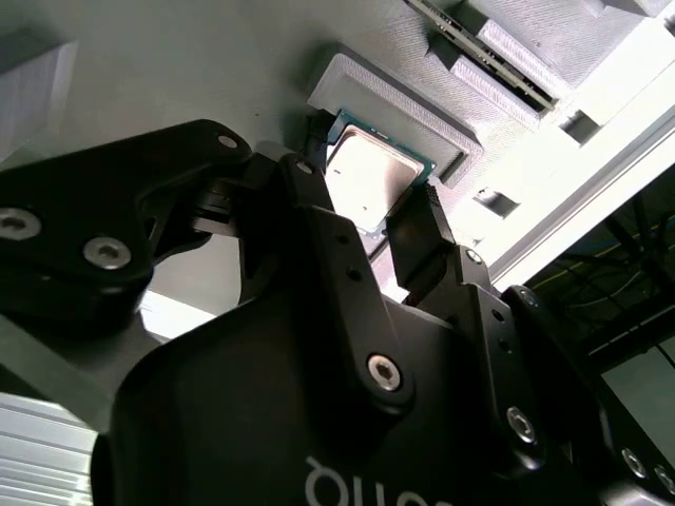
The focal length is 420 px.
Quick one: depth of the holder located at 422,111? Roughly 13.1 cm.
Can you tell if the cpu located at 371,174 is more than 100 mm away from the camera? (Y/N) Y.
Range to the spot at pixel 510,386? Around 8.1 cm.
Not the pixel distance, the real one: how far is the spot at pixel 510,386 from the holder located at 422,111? Just about 8.7 cm.
